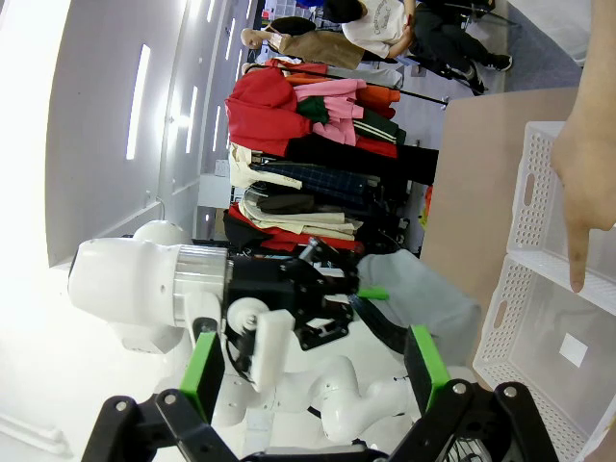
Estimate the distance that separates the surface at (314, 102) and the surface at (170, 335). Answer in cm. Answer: Looks like 149.1 cm.
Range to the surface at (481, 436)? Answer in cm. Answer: The surface at (481, 436) sits about 8.4 cm away.
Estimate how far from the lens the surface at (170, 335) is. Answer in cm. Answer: The camera is 36.8 cm from the surface at (170, 335).
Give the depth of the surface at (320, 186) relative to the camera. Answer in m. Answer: It's 1.803 m away.
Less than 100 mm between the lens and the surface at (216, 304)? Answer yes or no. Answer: No
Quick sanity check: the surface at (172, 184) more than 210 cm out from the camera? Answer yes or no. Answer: Yes
